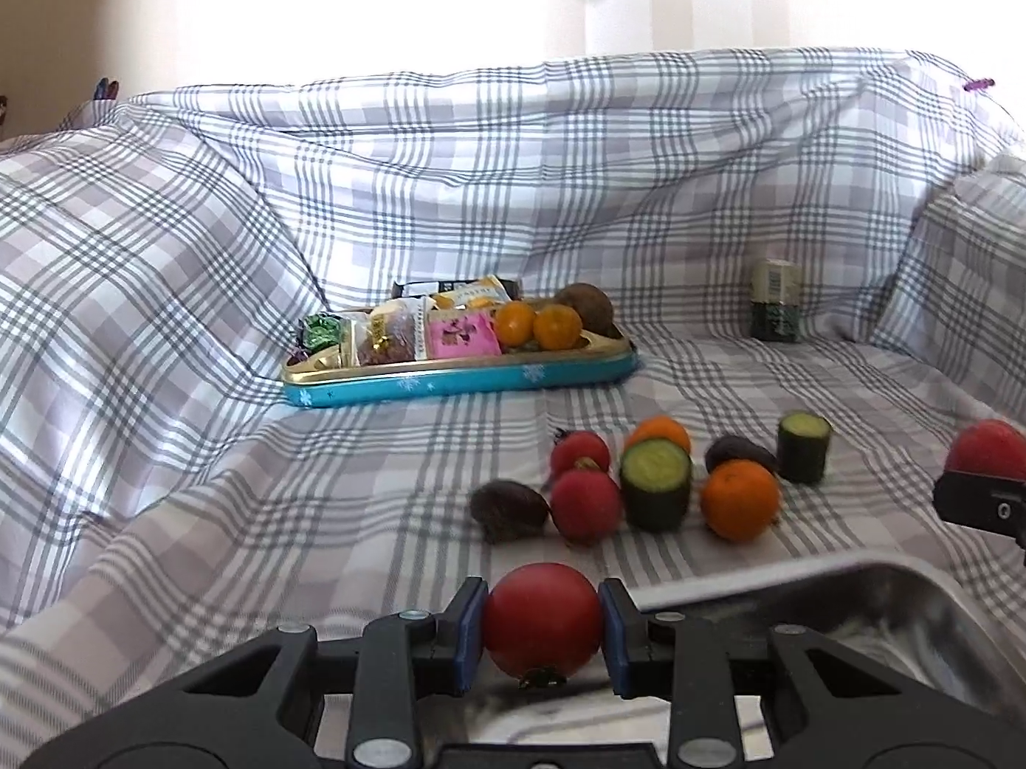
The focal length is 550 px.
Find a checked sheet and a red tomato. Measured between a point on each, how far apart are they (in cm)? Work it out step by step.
Checked sheet: pixel (173, 425), depth ~ 35.3 cm
Red tomato: pixel (542, 617), depth ~ 12.9 cm
Difference across the image ~ 29.4 cm
Depth difference = 35.3 - 12.9 = 22.4 cm
Straight-line distance = sqrt(difference across the image**2 + depth difference**2) = sqrt(29.4**2 + 22.4**2) = 37.0 cm
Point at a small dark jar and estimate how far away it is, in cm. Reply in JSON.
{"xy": [776, 299], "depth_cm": 55.7}
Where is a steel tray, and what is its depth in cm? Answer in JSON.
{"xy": [911, 595], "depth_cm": 21.8}
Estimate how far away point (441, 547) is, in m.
0.269
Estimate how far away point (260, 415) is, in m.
0.406
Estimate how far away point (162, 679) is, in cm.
15.6
